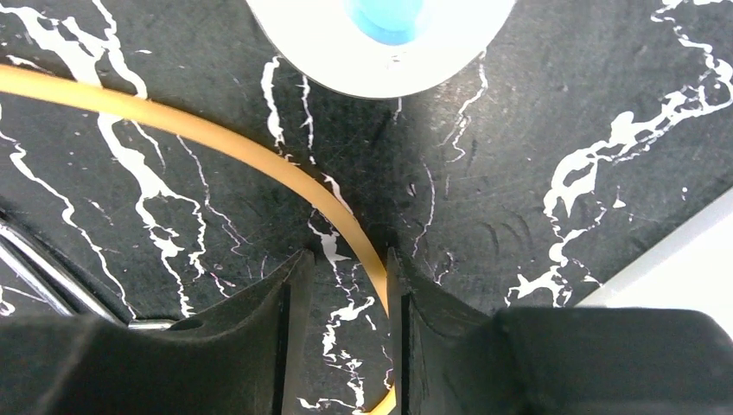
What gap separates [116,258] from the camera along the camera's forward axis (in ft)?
0.50

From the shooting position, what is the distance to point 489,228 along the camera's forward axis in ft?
0.47

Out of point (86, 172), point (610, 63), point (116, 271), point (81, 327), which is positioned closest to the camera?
point (81, 327)

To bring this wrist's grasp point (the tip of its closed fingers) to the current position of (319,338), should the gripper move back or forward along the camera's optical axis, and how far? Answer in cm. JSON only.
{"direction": "forward", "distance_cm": 3.3}

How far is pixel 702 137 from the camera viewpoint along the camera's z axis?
12.2cm

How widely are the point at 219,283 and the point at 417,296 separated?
0.10 m

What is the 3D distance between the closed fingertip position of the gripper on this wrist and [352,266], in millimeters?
8

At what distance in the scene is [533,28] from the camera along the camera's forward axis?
10.3 cm

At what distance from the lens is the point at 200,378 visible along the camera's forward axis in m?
0.05

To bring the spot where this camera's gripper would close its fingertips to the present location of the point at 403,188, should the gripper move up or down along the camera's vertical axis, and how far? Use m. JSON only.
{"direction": "up", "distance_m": 0.026}

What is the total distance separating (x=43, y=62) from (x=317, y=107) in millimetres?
80

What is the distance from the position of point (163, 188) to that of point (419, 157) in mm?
91

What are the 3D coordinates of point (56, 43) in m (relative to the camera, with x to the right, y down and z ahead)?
(-0.088, -0.048, 0.105)

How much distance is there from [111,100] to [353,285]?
0.355 feet

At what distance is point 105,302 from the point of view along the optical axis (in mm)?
167

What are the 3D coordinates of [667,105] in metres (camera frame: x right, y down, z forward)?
(0.094, -0.033, 0.116)

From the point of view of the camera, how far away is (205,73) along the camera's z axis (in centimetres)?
11.0

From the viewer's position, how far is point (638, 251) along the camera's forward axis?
5.92 inches

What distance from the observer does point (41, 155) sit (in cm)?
12.5

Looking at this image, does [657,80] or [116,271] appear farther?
[116,271]

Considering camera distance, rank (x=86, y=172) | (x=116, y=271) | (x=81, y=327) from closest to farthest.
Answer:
(x=81, y=327)
(x=86, y=172)
(x=116, y=271)

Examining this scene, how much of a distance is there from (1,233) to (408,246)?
0.513 feet

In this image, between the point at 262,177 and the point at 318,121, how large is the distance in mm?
29

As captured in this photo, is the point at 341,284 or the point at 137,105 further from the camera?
the point at 341,284

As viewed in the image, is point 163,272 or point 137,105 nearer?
point 137,105

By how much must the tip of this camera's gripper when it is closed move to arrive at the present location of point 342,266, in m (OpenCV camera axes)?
(-0.002, 0.005, 0.005)

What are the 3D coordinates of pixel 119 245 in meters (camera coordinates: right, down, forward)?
(-0.099, 0.014, 0.148)
